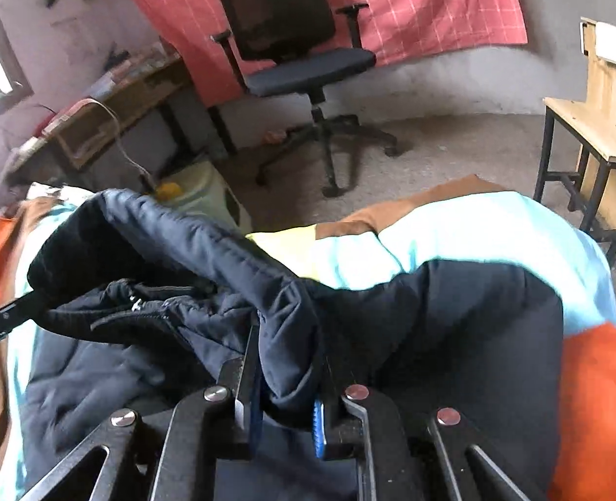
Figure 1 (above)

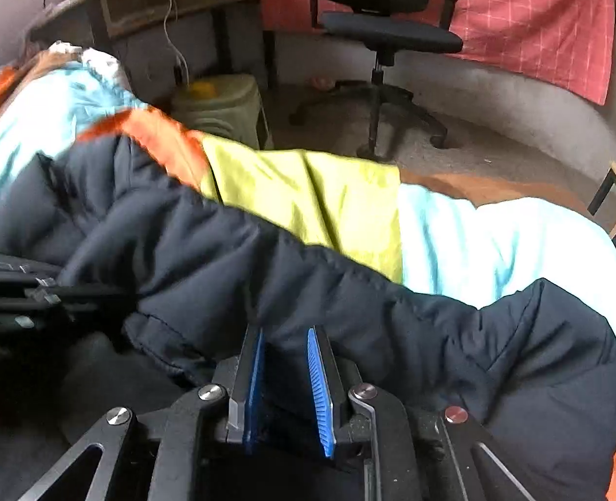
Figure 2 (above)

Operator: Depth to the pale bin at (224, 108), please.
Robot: It's roughly 72.2 centimetres from the lens.
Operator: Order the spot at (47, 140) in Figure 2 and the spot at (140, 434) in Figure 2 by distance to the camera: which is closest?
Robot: The spot at (140, 434) in Figure 2 is in front.
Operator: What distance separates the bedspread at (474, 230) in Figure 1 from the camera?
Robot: The depth is 27.9 centimetres.
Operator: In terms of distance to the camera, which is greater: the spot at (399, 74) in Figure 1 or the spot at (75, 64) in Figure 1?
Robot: the spot at (399, 74) in Figure 1
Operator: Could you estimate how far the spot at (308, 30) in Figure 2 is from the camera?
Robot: Its depth is about 119.3 centimetres.
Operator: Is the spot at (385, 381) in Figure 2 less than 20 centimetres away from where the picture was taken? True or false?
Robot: true
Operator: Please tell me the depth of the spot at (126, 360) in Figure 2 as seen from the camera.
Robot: Around 12.3 centimetres.
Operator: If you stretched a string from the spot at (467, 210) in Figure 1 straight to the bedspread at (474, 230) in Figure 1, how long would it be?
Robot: I get 2.8 centimetres.
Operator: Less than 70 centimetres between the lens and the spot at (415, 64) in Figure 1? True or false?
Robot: false
